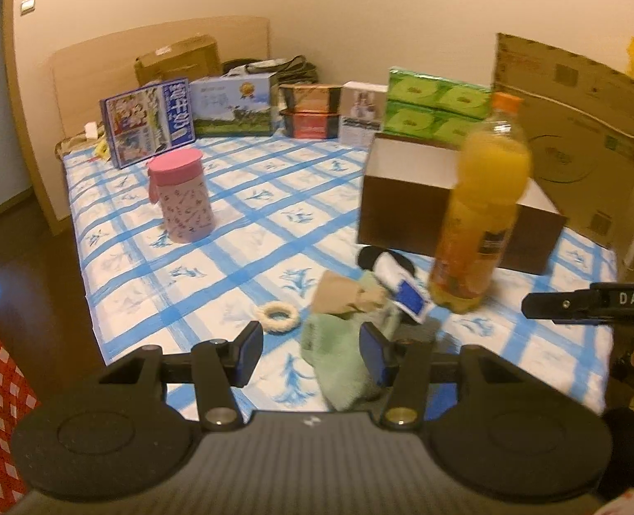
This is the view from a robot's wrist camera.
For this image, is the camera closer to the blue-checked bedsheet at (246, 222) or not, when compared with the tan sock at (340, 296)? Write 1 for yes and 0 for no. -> 0
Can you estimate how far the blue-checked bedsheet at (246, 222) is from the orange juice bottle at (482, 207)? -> ~380 mm
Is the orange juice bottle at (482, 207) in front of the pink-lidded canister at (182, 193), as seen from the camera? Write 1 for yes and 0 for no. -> 1
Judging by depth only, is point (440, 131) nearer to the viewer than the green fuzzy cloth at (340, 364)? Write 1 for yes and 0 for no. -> 0
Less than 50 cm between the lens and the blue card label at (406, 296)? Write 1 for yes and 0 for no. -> 1
